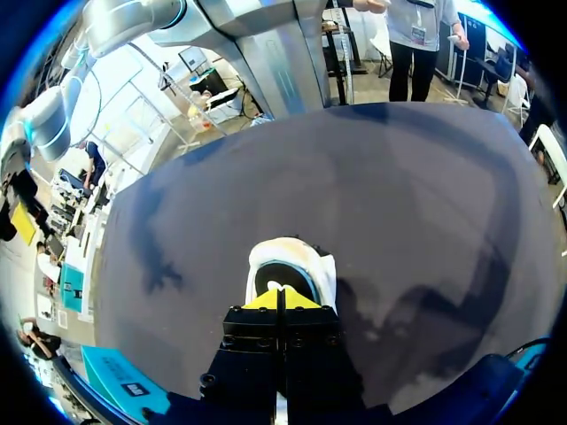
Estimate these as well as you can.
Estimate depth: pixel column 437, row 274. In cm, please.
approximately 18.3 cm
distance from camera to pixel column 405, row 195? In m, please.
approximately 0.244 m
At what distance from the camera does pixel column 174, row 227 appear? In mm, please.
approximately 376 mm
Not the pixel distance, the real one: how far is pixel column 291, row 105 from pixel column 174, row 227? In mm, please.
approximately 602 mm
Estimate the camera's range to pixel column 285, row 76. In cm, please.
approximately 52.6 cm
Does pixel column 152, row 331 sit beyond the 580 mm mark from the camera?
nope
